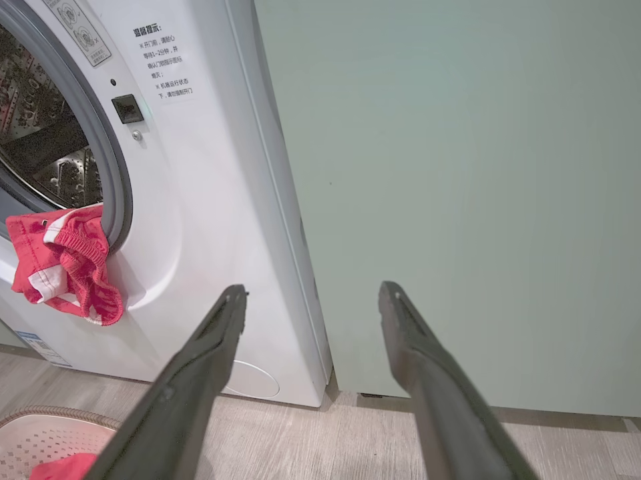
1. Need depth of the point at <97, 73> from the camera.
Along the camera's viewing axis, the point at <97, 73> is 25.7 cm out.
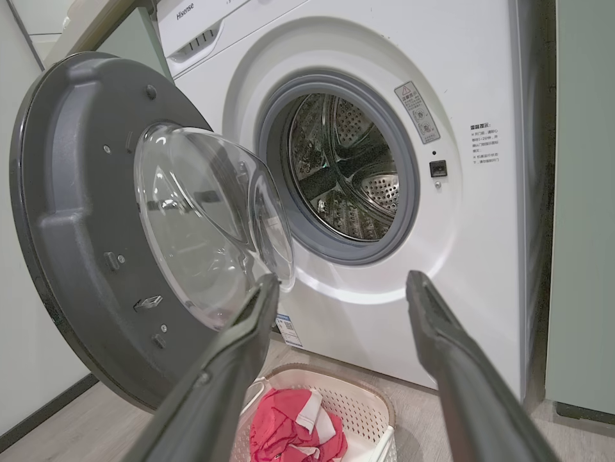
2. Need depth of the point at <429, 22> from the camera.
Along the camera's viewing axis, the point at <429, 22> is 33.2 cm out.
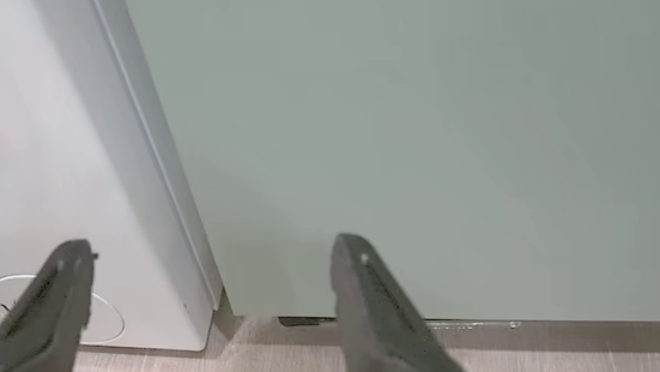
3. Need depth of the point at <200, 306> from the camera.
Along the camera's viewing axis, the point at <200, 306> is 45.8 cm out.
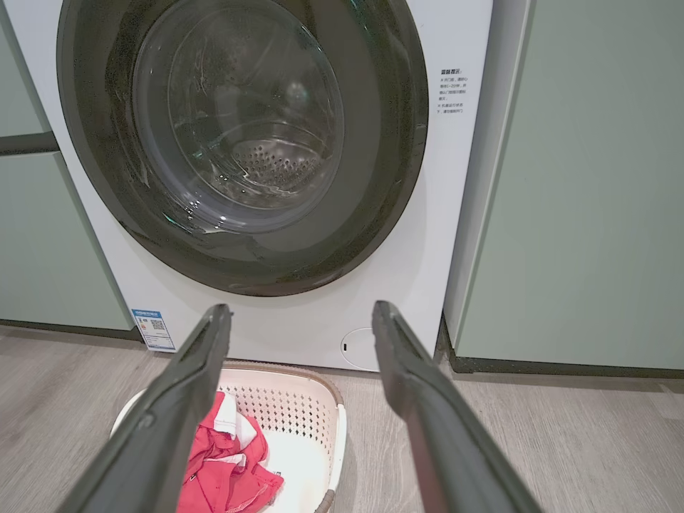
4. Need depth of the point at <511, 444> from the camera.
Along the camera's viewing axis, the point at <511, 444> is 60.0 cm out.
